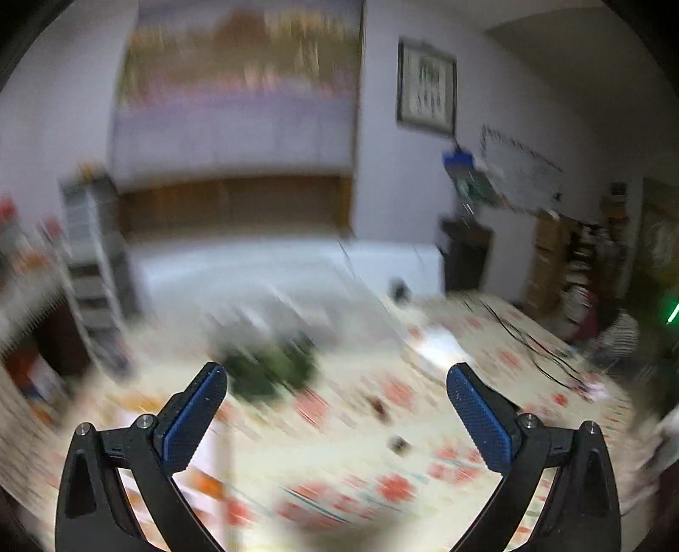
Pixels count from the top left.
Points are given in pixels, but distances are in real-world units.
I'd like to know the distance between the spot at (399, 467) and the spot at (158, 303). Measured point to point, the spot at (399, 467) and the spot at (158, 303) are 1004 millimetres apart.
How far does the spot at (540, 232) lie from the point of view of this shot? The distance between the camera and the spot at (540, 232) comes out to 2065 millimetres.
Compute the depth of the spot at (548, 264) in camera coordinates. Relative to the camera, the spot at (548, 264) sits at a depth of 2051 millimetres.
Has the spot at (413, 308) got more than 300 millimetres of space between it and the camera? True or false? True
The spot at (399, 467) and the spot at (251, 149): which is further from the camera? In this photo, of the spot at (399, 467) and the spot at (251, 149), the more distant one is the spot at (251, 149).
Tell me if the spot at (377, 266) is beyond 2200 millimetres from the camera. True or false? False
